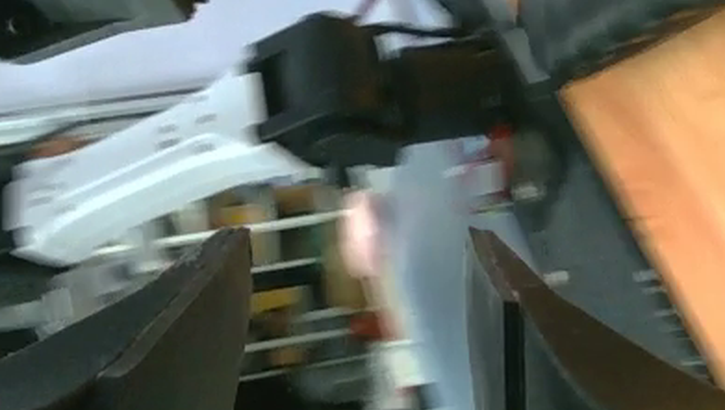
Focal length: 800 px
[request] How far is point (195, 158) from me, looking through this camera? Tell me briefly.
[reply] 48.4 cm, roughly.
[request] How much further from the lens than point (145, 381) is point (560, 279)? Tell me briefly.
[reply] About 36.8 cm further away.
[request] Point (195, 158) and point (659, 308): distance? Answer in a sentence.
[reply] They're about 27.6 cm apart.
